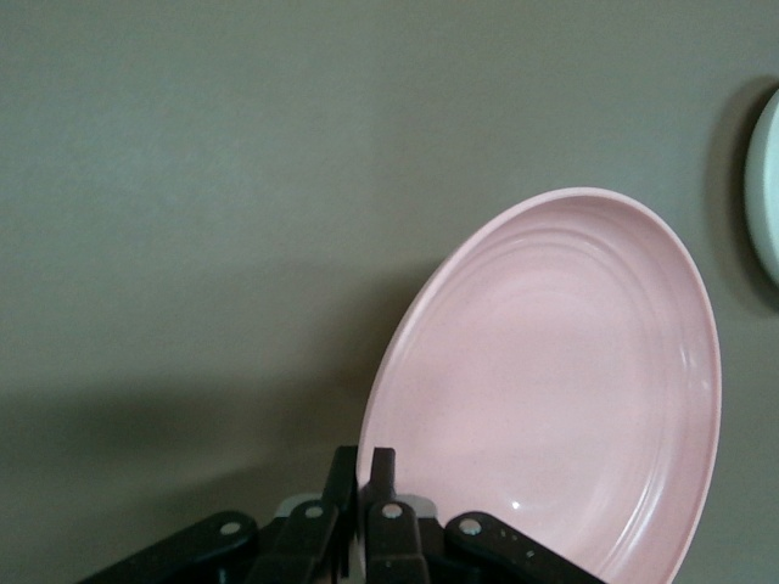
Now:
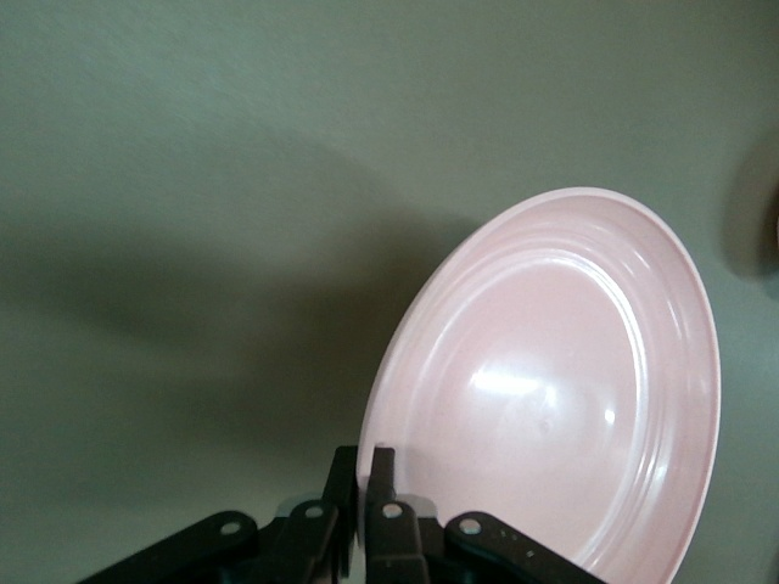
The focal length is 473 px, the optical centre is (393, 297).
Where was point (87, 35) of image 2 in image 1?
[496, 29]
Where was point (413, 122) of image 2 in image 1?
[668, 20]
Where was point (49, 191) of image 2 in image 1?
[506, 146]
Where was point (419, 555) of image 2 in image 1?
on the gripper
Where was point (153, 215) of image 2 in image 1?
[559, 144]
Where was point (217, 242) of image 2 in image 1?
[595, 152]
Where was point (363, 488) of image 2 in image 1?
on the gripper
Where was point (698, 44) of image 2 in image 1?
out of view
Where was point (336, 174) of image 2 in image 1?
[640, 77]
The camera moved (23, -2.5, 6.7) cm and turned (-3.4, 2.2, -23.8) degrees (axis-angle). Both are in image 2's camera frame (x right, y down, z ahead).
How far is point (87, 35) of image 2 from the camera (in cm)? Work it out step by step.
Match in image 1: (496, 29)
Lens distortion: small
With the camera's turn undone = (496, 29) rotated by (3.4, -2.2, 23.8) degrees = (588, 58)
Shift in x = 588 - 87 = 501 px
Pixels from centre = 588 - 393 = 195 px
Depth = (focal length * move right - pixels from centre * move ahead) / shift = (473 * 23 - 195 * 6.7) / 501 = (10879 - 1306.5) / 501 = 9572.5 / 501 = 19.1 cm
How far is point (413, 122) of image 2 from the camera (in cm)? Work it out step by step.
Match in image 1: (668, 20)
Lens distortion: small
With the camera's turn undone = (668, 20) rotated by (3.4, -2.2, 23.8) degrees = (746, 123)
Shift in x = 746 - 413 = 333 px
Pixels from centre = 746 - 393 = 353 px
Depth = (focal length * move right - pixels from centre * move ahead) / shift = (473 * 23 - 353 * 6.7) / 333 = (10879 - 2365.1) / 333 = 8513.9 / 333 = 25.6 cm
